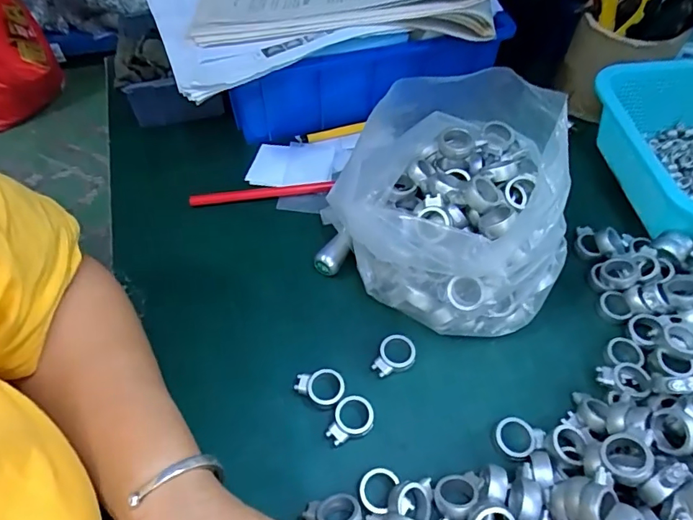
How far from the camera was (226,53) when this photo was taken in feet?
1.379

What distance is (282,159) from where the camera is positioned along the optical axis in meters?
0.463

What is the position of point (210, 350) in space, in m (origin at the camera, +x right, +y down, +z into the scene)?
(-0.104, 0.069, 0.356)

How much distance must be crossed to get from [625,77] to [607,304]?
21.8 centimetres

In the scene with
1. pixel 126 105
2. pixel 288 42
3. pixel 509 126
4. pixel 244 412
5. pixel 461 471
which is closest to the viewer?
pixel 461 471

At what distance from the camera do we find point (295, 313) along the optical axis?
37.1 centimetres

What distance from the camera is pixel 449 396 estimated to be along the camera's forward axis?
0.332m

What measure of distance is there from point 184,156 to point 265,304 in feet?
0.652

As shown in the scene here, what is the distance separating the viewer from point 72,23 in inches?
88.53

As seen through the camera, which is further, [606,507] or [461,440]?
[461,440]

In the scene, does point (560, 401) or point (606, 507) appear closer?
point (606, 507)

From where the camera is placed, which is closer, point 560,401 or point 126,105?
point 560,401

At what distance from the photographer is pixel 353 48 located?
1.388 ft

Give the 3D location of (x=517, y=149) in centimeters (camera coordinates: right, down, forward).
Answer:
(12.8, -8.3, 35.3)

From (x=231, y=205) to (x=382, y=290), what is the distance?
0.559 feet

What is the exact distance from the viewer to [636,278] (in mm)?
359

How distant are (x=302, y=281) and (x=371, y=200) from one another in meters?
0.090

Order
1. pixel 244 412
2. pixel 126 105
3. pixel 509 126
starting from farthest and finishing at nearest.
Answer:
pixel 126 105 > pixel 509 126 > pixel 244 412

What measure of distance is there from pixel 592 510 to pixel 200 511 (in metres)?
0.197

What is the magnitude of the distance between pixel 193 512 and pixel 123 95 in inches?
16.12

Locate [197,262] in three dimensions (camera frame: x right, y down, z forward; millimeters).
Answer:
(-127, 2, 401)

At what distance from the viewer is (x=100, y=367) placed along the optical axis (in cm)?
25.4

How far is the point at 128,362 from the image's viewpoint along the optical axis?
26.2 centimetres
